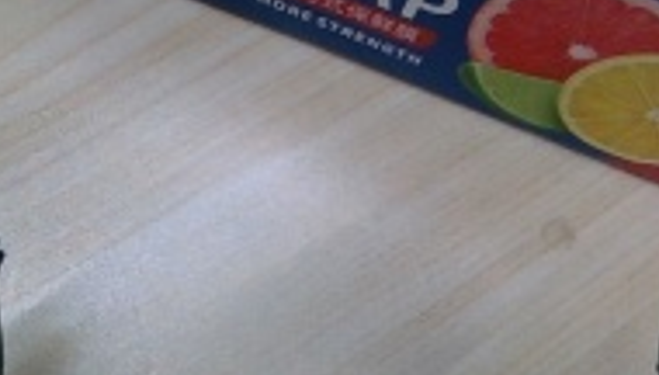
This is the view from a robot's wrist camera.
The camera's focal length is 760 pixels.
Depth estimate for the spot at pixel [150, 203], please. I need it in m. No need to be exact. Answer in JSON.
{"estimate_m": 0.12}
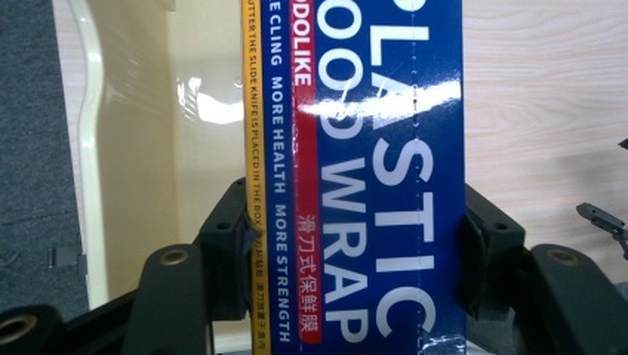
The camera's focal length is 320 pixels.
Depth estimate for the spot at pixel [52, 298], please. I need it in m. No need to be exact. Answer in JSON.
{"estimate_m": 1.01}
